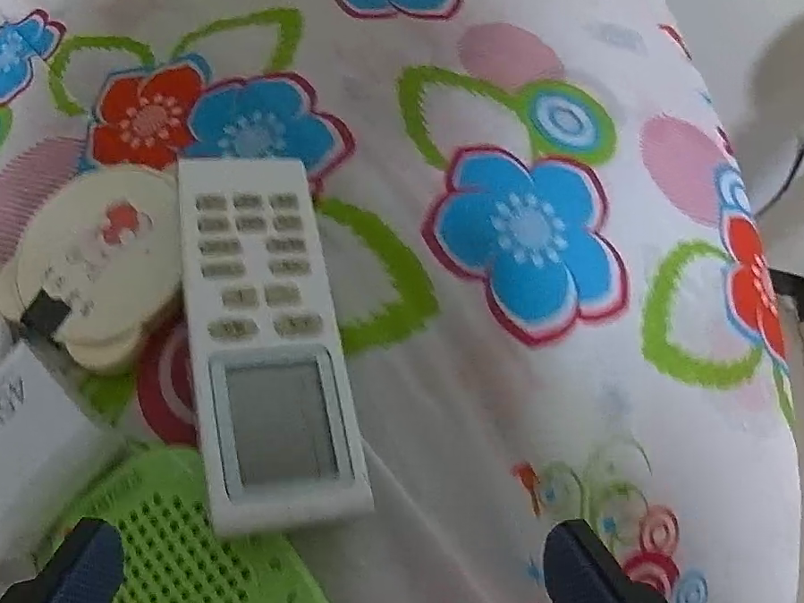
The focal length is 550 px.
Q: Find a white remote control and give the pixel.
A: (x=261, y=343)
